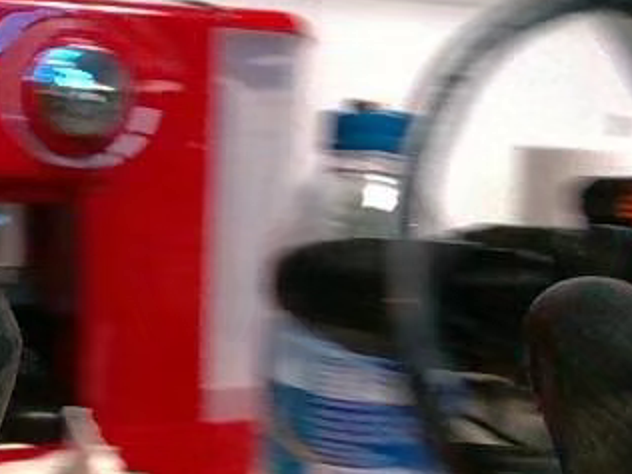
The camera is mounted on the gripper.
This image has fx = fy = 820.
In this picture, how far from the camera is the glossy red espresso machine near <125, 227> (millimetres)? Roughly 400 millimetres from the viewpoint.
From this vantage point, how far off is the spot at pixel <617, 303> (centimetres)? It's about 9.0 centimetres away.
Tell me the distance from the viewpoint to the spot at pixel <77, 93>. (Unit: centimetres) Roughly 37.7 centimetres from the viewpoint.
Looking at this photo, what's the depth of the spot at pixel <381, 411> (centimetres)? It's about 22.0 centimetres away.
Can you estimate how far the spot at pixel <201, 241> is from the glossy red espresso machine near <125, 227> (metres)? Close to 0.040 metres.
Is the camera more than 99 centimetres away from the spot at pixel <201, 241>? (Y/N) N.
